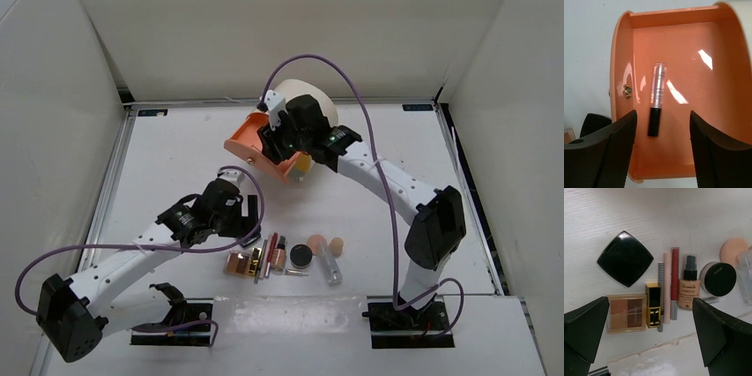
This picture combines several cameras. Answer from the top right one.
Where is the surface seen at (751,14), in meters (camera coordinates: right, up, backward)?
(0.083, 0.071, -0.132)

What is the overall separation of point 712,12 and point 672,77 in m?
0.090

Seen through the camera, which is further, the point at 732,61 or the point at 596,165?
the point at 732,61

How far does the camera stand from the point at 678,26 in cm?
20.4

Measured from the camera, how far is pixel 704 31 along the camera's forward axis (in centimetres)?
19.8

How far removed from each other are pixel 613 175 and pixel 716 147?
62 mm

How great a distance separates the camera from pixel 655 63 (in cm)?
19.9

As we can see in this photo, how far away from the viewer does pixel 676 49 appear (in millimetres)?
200

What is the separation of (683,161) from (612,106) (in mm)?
107

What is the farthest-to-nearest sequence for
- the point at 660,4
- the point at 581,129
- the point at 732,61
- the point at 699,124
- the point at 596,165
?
the point at 660,4, the point at 581,129, the point at 732,61, the point at 699,124, the point at 596,165

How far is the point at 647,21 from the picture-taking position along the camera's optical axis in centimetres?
19.8

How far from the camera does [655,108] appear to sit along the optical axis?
18.6cm

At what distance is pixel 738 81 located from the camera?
0.583 feet

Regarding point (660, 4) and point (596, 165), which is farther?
point (660, 4)

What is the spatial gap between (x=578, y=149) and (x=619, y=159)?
4.8 centimetres

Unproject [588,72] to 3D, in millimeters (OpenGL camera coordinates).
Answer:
(-170, 54, -395)

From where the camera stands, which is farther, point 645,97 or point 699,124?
point 645,97

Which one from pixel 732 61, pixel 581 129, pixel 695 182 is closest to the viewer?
pixel 732 61

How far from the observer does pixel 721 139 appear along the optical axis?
3.07 inches

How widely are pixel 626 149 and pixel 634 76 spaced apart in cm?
10.3

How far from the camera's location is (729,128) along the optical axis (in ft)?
0.589

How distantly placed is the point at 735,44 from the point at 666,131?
5.17 inches

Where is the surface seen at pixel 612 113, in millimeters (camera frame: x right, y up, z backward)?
(-39, -16, -136)
